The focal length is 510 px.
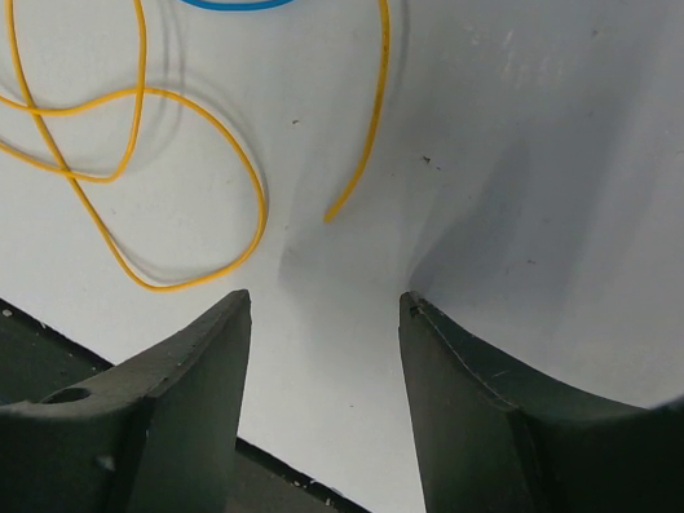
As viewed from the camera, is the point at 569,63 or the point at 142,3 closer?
the point at 569,63

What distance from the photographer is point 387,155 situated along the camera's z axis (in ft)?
0.454

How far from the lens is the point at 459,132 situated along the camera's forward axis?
12.8 centimetres

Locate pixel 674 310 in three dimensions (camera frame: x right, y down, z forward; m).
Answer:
(0.081, 0.013, 0.124)

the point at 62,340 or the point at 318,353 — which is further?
the point at 62,340

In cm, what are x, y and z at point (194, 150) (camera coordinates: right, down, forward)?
(-4.8, -3.5, 16.4)

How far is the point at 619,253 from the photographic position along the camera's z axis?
12.4cm

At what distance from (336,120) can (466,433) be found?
92 mm

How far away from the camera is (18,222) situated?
0.216m

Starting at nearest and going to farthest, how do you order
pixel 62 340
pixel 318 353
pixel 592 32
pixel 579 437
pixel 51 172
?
pixel 579 437 → pixel 592 32 → pixel 318 353 → pixel 51 172 → pixel 62 340

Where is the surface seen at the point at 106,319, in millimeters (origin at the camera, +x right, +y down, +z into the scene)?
(-102, 27, 215)

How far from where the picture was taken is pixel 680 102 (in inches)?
4.25

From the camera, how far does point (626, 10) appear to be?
0.106m

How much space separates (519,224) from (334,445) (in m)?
0.108

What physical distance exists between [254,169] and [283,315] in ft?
0.168

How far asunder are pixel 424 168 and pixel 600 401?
7.8 cm

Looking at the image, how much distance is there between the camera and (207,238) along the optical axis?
0.175m

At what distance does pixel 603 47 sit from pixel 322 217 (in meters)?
0.084

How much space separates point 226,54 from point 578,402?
5.05 inches

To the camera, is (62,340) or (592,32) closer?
(592,32)

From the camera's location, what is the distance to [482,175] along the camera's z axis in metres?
0.130

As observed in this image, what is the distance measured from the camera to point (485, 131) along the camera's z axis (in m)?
0.126

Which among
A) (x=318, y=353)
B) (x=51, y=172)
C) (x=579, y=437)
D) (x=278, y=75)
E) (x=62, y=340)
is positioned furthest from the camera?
(x=62, y=340)
